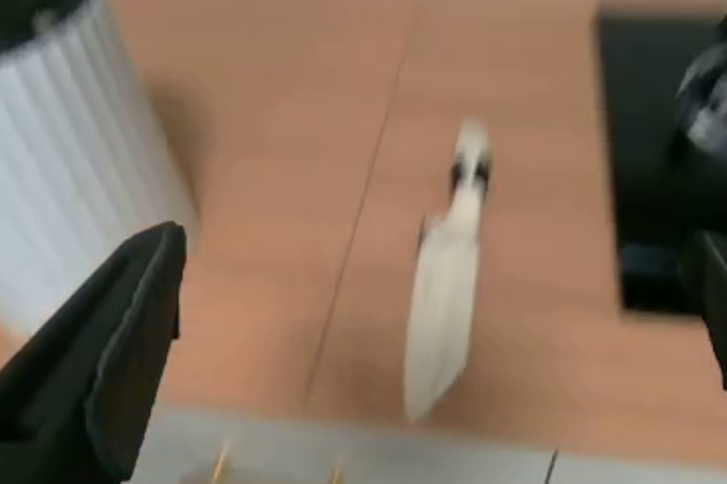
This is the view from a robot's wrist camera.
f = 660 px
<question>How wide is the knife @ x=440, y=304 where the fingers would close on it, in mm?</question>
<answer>approximately 44 mm</answer>
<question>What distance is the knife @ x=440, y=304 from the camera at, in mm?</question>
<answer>approximately 442 mm</answer>
